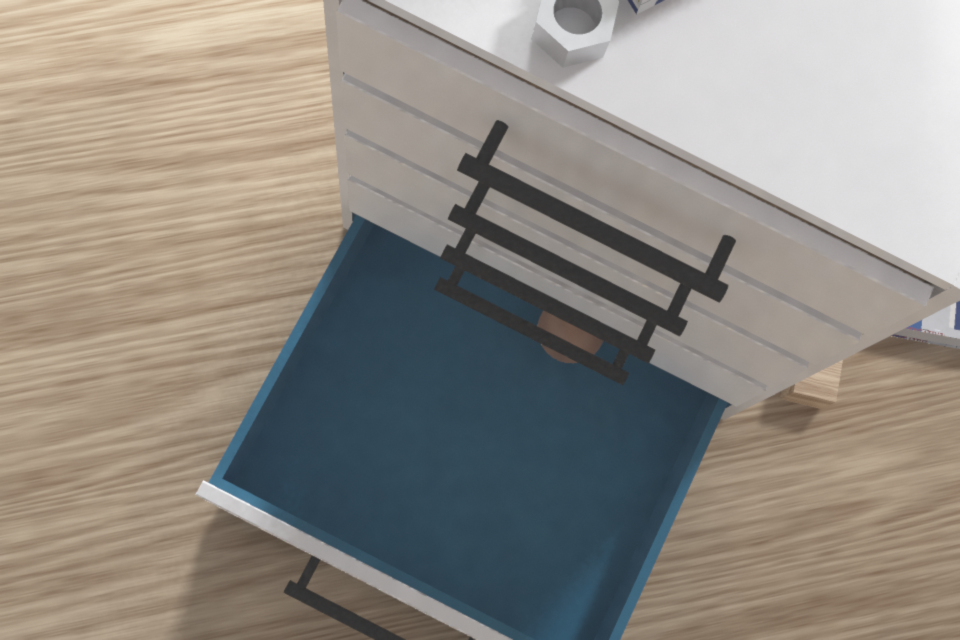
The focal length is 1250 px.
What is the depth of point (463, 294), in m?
0.938
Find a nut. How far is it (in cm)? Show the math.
Pixel: (571, 43)
Edge pixels: (532, 34), (611, 34)
Size in the image = 611 − 532 = 79 px
Actual size ≈ 4.0 cm
Depth = focal length × actual size ÷ size in the image = 1250 × 4.0 ÷ 79 = 63.3 cm
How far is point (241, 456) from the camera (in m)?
1.002
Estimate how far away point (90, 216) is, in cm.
107.6
